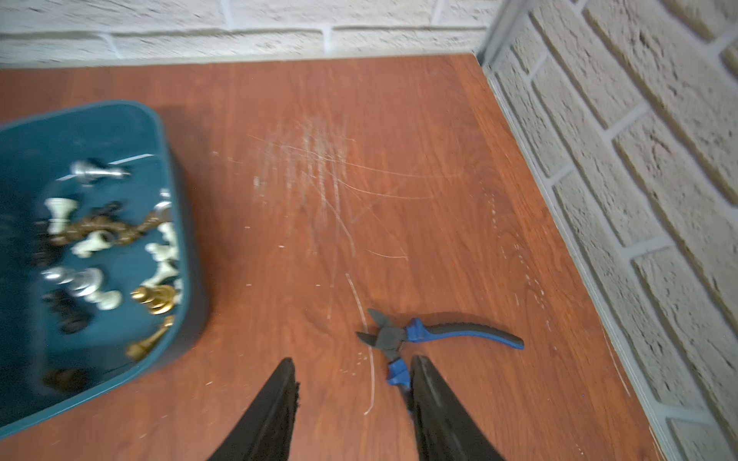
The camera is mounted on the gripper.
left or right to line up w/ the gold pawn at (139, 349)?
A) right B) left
B
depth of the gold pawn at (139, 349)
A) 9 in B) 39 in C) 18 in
A
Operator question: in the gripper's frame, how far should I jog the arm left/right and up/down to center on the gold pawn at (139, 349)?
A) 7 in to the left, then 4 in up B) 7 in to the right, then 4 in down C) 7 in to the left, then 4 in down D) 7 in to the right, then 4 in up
C
